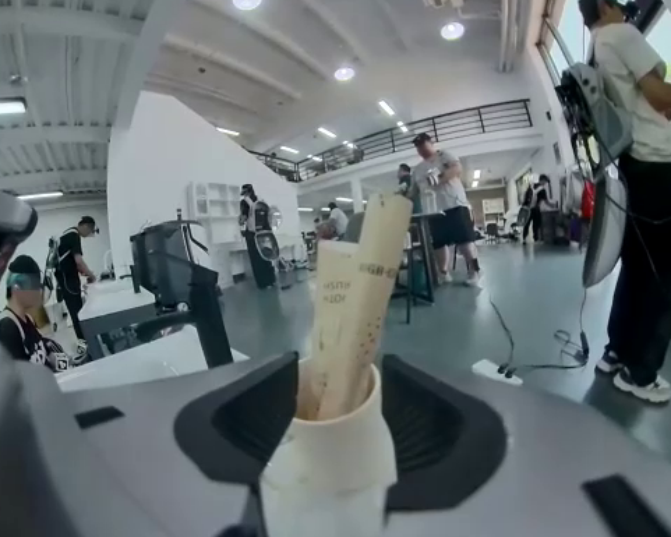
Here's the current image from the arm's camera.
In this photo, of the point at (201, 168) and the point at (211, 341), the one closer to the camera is the point at (211, 341).
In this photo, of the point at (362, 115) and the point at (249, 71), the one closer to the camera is the point at (249, 71).
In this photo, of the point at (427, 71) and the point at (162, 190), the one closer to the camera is the point at (162, 190).
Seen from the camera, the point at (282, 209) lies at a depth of 4.99 m.
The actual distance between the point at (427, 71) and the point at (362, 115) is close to 2.86 m.
